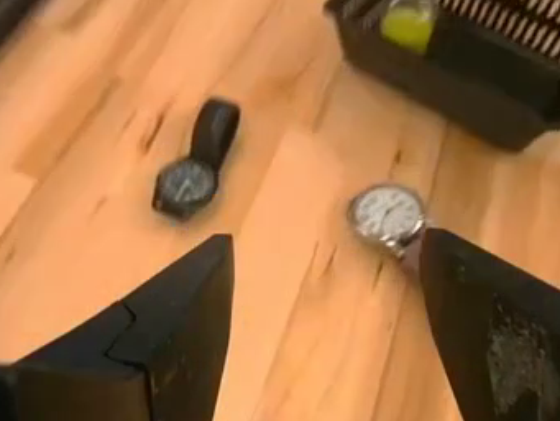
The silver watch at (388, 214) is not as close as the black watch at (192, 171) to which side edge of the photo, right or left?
Left.

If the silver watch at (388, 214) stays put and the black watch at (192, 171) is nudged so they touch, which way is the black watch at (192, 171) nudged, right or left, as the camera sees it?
Right.

